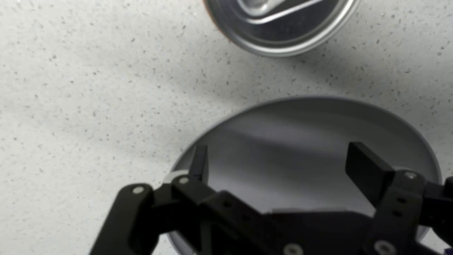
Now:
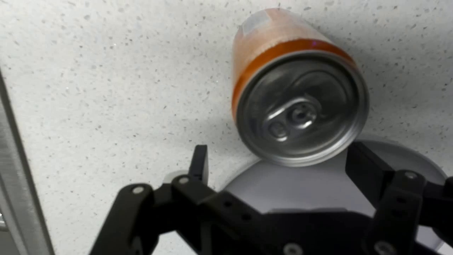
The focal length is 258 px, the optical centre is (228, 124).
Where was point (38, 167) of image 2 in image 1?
out of view
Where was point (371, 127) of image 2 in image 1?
[359, 92]
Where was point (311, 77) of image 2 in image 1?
out of view
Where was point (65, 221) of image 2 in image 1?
[5, 177]
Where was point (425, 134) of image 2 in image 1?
[415, 106]
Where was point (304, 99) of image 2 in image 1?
out of view
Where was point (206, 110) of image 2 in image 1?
[179, 50]
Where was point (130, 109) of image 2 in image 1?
[92, 39]
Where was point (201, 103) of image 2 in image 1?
[175, 41]
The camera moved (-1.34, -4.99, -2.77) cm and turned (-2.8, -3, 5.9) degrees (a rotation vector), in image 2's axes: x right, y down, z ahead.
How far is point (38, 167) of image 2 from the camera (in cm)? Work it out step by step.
Match in image 1: out of view, so can't triangulate
Depth ≈ 25.9 cm
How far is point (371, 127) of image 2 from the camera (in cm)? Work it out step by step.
Match in image 1: (359, 92)
Lens distortion: small
Corrected for the turn = (359, 92) rotated by (2.8, 3, -5.9) degrees = (373, 63)
Parallax in y = 63 - 127 = -64 px
Pixels from centre = 63 - 124 = -61 px
Depth = (focal length × move down - pixels from centre × move ahead) / parallax = (258 × (-4.99) - (-61) × (-2.77)) / (-64) = (-1287.42 - 168.97) / (-64) = -1456.39 / (-64) = 22.8 cm
